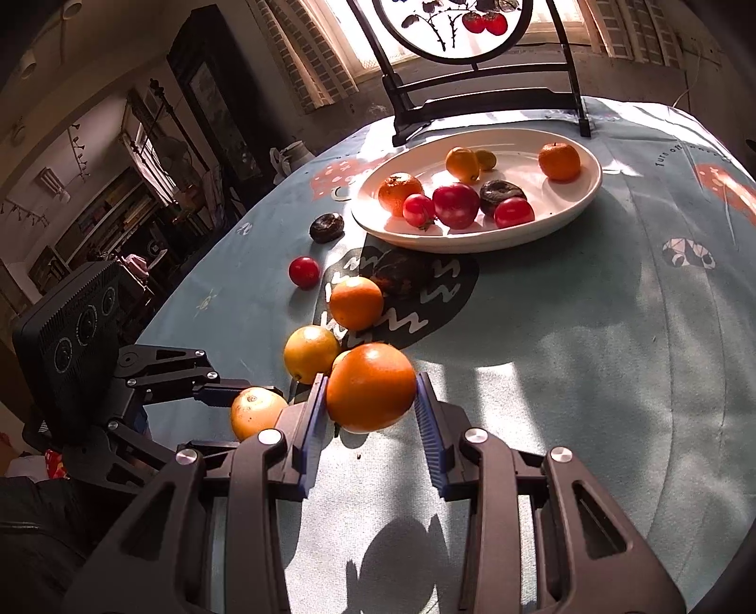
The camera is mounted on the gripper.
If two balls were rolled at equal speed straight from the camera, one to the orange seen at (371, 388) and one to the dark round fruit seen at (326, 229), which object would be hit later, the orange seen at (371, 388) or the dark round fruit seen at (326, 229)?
The dark round fruit
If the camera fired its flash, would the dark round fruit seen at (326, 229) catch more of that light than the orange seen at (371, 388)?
No
